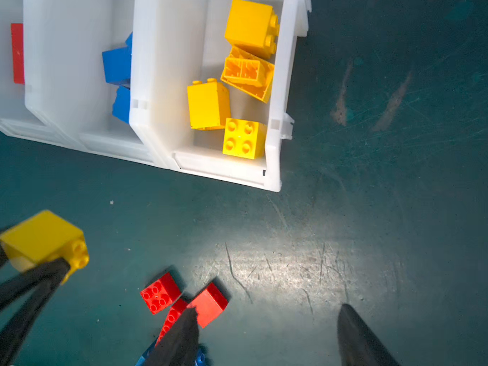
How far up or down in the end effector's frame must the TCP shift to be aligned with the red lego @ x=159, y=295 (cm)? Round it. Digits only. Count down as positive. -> 15
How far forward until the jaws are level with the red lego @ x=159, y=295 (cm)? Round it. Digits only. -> 15
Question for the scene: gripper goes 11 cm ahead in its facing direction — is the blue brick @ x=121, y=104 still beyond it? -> Yes.
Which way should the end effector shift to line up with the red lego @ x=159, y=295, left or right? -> left
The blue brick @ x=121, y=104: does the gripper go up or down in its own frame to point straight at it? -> up
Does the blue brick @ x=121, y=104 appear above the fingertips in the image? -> Yes.
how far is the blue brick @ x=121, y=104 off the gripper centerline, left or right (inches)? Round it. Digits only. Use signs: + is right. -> -6
